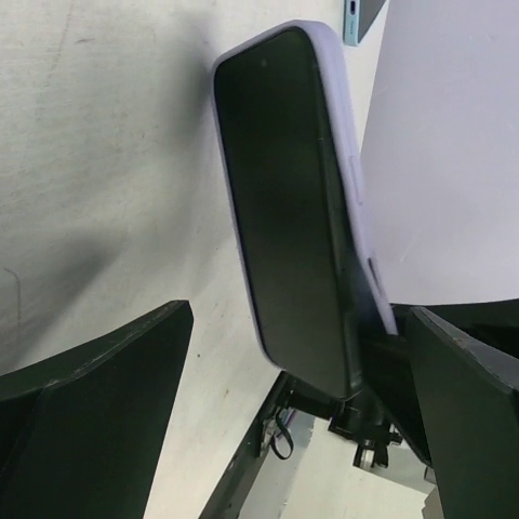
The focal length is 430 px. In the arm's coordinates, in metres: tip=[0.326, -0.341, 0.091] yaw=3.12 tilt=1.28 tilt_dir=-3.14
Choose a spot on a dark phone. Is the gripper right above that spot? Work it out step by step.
Dark phone: pixel (276, 134)
Spot straight below the gripper: (117, 266)
Gap right in the picture: about 0.050 m
Gap up in the picture: about 0.036 m
Picture right, in the arm's axes = (cos(yaw), sin(yaw)) = (cos(3.12), sin(3.12)) = (-1.000, 0.022)
Picture up, in the arm's axes = (-sin(yaw), cos(yaw)) = (-0.022, -1.000)
Move = gap right * picture right + gap up * picture up = 0.050 * (-1.000, 0.022) + 0.036 * (-0.022, -1.000) = (-0.051, -0.035) m
New position = tip + move = (0.326, -0.341) + (-0.051, -0.035) = (0.275, -0.376) m
Length of the move = sqrt((-0.051)^2 + (-0.035)^2) = 0.062 m
Lined up (within 0.02 m)? 0.062 >= 0.02, so no
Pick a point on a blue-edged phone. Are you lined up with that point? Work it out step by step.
Blue-edged phone: pixel (358, 24)
Spot straight below the gripper: (117, 266)
Gap right in the picture: about 0.309 m
Gap up in the picture: about -0.016 m, ignoring height (the point only appears above the landing spot because of the viewpoint)
Picture right, in the arm's axes = (cos(yaw), sin(yaw)) = (cos(3.12), sin(3.12)) = (-1.000, 0.022)
Picture up, in the arm's axes = (-sin(yaw), cos(yaw)) = (-0.022, -1.000)
Move = gap right * picture right + gap up * picture up = 0.309 * (-1.000, 0.022) + (-0.016) * (-0.022, -1.000) = (-0.309, 0.023) m
New position = tip + move = (0.326, -0.341) + (-0.309, 0.023) = (0.017, -0.318) m
Length of the move = sqrt((-0.309)^2 + 0.023^2) = 0.310 m
Lined up (within 0.02 m)? 0.310 >= 0.02, so no
